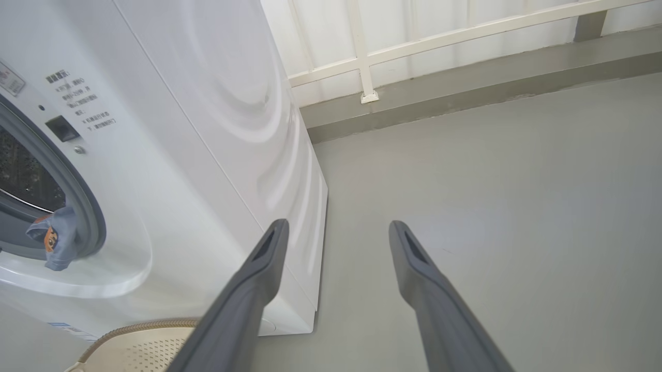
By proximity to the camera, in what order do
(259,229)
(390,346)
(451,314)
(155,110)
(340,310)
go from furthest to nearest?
(340,310), (390,346), (259,229), (155,110), (451,314)

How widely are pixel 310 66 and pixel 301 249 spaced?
620mm

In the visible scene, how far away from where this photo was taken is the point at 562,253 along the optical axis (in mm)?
387

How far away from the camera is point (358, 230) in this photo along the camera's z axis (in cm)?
54.3

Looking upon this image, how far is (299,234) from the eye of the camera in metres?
0.406

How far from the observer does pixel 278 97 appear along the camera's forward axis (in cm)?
41.6

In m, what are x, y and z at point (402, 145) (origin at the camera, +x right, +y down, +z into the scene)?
(0.199, -0.108, 0.710)

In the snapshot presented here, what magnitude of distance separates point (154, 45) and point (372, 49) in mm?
734

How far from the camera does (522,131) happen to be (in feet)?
2.013

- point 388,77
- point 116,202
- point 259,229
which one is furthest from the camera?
point 388,77

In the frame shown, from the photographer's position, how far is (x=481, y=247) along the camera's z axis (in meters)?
0.437

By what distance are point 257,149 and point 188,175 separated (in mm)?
121

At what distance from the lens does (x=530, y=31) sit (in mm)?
785

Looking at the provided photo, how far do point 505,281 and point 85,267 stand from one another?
585 millimetres

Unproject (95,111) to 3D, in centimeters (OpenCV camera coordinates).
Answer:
(-15.5, -4.9, 16.4)

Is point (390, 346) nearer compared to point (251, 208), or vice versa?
point (251, 208)

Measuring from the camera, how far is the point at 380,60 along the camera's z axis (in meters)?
0.786

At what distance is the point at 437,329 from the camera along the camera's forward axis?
6.4 cm

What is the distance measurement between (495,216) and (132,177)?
54.1 cm

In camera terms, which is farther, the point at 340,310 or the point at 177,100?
the point at 340,310

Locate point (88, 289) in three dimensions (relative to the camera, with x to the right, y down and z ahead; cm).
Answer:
(-33.2, 14.4, 33.8)

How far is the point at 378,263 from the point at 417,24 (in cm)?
69.7

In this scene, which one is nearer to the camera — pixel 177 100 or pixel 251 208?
pixel 177 100
